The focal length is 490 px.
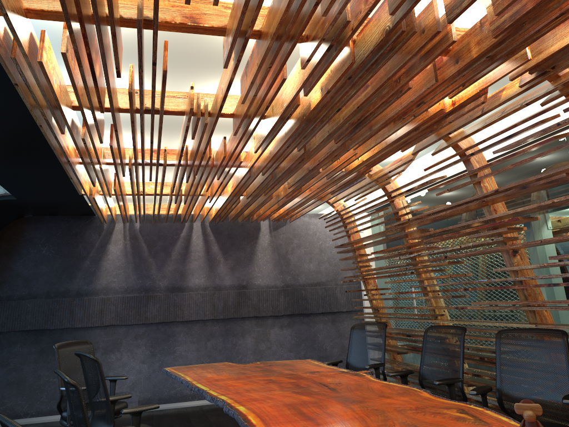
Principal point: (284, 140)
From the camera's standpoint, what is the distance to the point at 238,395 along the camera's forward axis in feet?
13.3

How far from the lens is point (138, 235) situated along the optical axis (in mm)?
8387

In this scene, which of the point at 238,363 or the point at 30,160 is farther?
the point at 238,363

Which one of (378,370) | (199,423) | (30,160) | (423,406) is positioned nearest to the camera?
(423,406)

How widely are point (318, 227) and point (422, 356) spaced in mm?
4437

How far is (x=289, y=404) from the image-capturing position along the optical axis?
358cm

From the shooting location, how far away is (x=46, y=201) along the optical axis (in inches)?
272

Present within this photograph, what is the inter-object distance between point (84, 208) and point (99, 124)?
4.19 m

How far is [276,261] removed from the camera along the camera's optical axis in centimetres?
887

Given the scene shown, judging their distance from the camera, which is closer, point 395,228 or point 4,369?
point 395,228

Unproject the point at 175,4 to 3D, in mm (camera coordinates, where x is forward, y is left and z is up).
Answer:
(2831, 631, 788)

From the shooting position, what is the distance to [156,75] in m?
4.48

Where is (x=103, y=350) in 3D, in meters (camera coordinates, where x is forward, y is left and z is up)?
(7.71, 2.86, -3.33)

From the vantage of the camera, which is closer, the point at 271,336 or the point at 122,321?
the point at 122,321

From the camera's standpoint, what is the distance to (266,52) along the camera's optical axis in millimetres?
2818

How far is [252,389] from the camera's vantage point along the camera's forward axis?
4265mm

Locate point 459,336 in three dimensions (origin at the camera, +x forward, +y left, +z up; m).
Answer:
(4.64, -1.67, -1.86)

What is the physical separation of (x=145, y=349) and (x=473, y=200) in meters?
5.91

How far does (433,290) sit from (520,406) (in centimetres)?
326

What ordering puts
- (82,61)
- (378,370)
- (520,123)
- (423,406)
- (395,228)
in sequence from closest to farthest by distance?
(82,61), (423,406), (520,123), (378,370), (395,228)

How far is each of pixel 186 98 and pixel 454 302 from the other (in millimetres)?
4942

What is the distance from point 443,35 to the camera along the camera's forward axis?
2.89 metres

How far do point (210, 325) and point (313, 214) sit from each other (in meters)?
2.71
